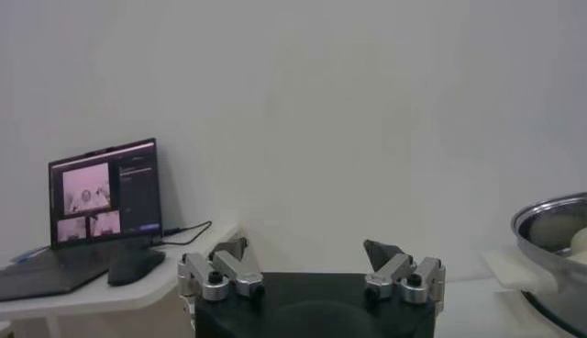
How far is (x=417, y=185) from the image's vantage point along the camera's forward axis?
0.672 meters

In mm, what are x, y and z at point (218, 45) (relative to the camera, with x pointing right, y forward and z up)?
(-187, 754, 321)

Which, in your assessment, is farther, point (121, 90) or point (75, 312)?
point (121, 90)

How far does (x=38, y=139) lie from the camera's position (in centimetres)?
90.5

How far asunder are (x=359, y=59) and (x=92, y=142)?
2.521 ft

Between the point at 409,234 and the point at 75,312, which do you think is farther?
the point at 409,234

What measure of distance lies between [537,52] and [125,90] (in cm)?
97.8

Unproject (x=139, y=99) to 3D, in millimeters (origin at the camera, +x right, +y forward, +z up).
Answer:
(-417, 817, 201)

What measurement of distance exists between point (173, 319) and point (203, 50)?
732 mm

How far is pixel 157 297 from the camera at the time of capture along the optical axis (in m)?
0.449

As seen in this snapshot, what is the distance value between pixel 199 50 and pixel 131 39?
20.7 cm

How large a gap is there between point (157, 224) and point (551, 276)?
2.484 ft

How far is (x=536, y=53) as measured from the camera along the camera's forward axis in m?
0.602

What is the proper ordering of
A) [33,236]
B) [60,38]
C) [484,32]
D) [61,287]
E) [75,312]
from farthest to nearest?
[33,236] > [60,38] > [484,32] > [61,287] > [75,312]

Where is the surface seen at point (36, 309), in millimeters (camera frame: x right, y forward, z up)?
(-408, 476, -214)

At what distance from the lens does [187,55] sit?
0.775m

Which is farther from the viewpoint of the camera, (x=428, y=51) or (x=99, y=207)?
(x=99, y=207)

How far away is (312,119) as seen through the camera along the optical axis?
714 millimetres

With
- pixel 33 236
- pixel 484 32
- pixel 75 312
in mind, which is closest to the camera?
pixel 75 312

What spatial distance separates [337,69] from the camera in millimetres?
692

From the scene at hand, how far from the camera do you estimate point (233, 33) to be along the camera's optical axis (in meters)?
0.743

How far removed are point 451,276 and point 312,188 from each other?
0.366 meters

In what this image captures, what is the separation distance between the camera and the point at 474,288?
2.029ft
